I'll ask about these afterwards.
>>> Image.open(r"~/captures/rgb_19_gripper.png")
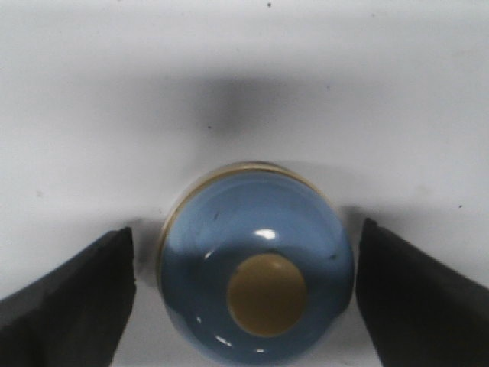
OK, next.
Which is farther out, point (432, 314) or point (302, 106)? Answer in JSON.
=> {"answer": "point (302, 106)"}
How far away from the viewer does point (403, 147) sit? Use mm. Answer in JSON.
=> {"answer_mm": 143}
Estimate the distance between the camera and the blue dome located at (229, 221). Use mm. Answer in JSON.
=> {"answer_mm": 98}
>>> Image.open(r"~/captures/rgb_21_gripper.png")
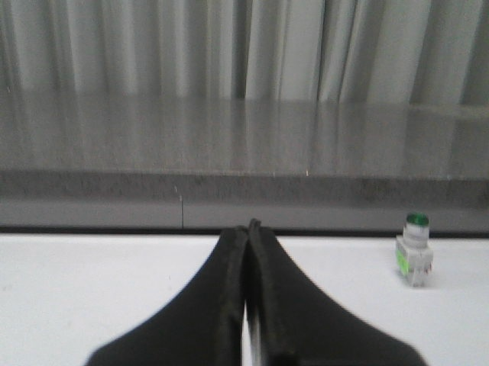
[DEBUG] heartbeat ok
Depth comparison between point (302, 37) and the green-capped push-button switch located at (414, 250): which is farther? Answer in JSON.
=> {"answer": "point (302, 37)"}
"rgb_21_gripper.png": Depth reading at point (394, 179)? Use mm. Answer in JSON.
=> {"answer_mm": 524}
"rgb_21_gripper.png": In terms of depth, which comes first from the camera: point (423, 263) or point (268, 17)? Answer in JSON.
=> {"answer": "point (423, 263)"}
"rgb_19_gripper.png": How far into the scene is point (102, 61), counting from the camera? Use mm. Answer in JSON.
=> {"answer_mm": 131}
